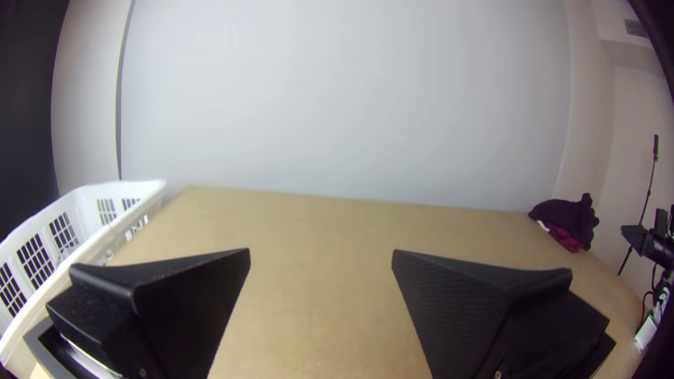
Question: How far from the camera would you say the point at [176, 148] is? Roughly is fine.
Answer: 63 cm.

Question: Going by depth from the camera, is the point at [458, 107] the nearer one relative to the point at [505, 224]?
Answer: No.

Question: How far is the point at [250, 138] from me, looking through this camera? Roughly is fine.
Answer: 64 cm.

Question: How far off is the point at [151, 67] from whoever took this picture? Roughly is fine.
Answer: 54 cm.

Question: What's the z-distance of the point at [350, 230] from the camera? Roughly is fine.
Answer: 44 cm.

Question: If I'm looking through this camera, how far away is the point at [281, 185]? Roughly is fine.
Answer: 69 cm.

